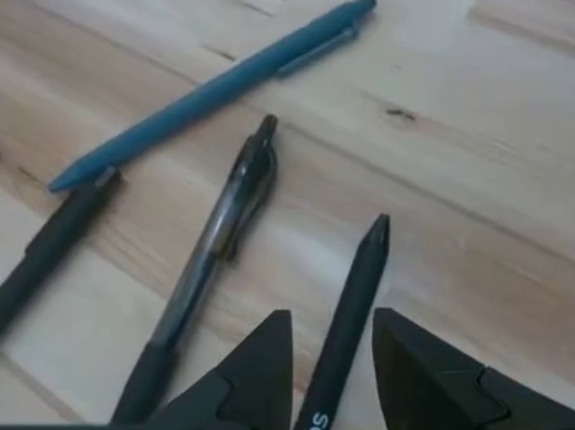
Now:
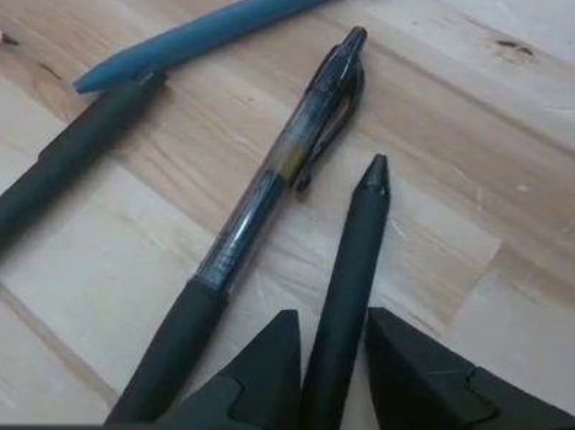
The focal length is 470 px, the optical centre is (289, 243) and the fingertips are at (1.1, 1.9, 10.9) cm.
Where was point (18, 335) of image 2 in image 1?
[23, 396]
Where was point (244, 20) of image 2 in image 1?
[182, 117]
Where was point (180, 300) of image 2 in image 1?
[142, 358]
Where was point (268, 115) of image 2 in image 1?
[203, 195]
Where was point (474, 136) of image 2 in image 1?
[369, 197]
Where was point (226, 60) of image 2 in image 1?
[169, 150]
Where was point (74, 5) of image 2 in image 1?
[44, 114]
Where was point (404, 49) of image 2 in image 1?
[311, 126]
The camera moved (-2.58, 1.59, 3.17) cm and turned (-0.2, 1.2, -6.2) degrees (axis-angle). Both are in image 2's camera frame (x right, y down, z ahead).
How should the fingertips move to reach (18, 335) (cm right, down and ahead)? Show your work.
In image 1: (23, 396)
Lens distortion: small
Corrected for the turn = (23, 396) rotated by (0.2, -1.2, 6.2) degrees = (-5, 366)
Disparity in y = 366 - 335 = 31 px
Pixels from centre = 366 - 243 = 123 px
Depth = (focal length × move down - pixels from centre × move ahead) / disparity = (470 × 1.59 - 123 × 3.17) / 31 = (747.3 - 389.91) / 31 = 357.39 / 31 = 11.5 cm
Right of the camera = (x - centre x) × depth / focal length = (18 - 289) × 11.5 / 470 = -6.6 cm
Down from the camera = (y - centre y) × depth / focal length = (335 - 243) × 11.5 / 470 = 2.3 cm
Offset = (right, down, depth) - fingertips = (-6.6, 2.3, 11.5) - (1.1, 1.9, 10.9) = (-7.7, 0.4, 0.6) cm
Between the fingers? no
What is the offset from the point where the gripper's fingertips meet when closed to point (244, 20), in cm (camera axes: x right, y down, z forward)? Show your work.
In image 1: (182, 117)
Lens distortion: small
Corrected for the turn = (182, 117) rotated by (0.2, -1.2, 6.2) degrees = (186, 103)
Disparity in y = 103 - 20 = 83 px
Pixels from centre = 103 - 243 = -140 px
Depth = (focal length × move down - pixels from centre × move ahead) / disparity = (470 × 1.59 - (-140) × 3.17) / 83 = (747.3 - (-443.8)) / 83 = 1191.1 / 83 = 14.4 cm
Right of the camera = (x - centre x) × depth / focal length = (244 - 289) × 14.4 / 470 = -1.4 cm
Down from the camera = (y - centre y) × depth / focal length = (20 - 243) × 14.4 / 470 = -6.8 cm
Offset = (right, down, depth) - fingertips = (-1.4, -6.8, 14.4) - (1.1, 1.9, 10.9) = (-2.5, -8.7, 3.5) cm
Between the fingers? no
